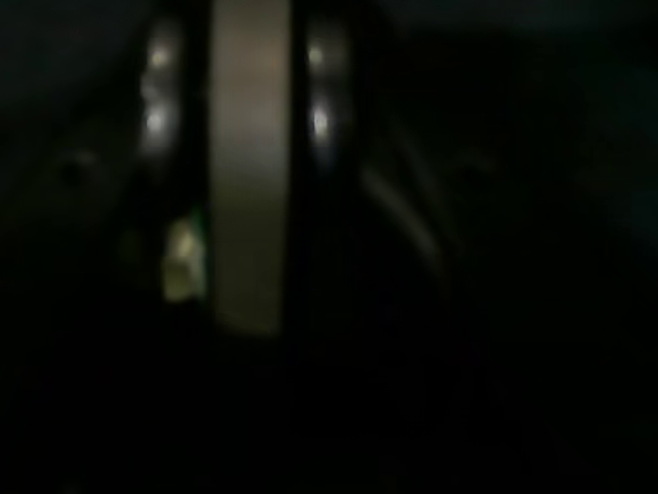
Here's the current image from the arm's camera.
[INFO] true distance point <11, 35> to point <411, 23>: 49 millimeters
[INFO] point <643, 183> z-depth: 106 millimeters
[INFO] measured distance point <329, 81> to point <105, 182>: 25 millimeters
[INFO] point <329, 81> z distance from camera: 93 millimeters
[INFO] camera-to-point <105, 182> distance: 83 millimeters
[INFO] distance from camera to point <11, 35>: 111 millimeters
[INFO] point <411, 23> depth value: 101 millimeters
